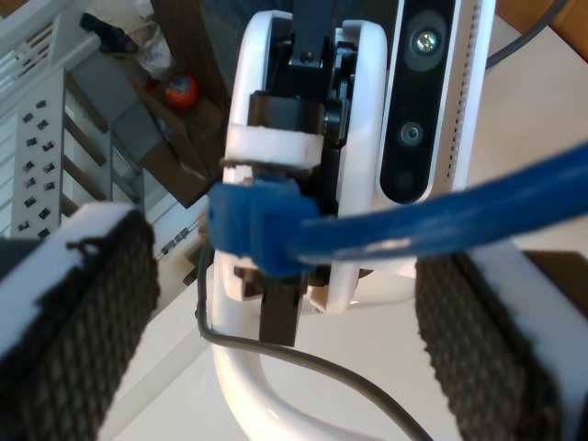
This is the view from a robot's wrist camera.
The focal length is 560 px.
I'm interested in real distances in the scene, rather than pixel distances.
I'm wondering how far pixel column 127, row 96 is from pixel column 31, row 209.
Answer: around 0.97 meters
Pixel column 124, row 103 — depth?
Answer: around 3.36 meters
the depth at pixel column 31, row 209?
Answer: around 2.69 meters
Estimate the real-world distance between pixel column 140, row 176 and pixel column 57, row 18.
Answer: around 1.20 meters
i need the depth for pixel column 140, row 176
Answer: around 3.78 meters
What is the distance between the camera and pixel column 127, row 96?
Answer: around 3.33 meters
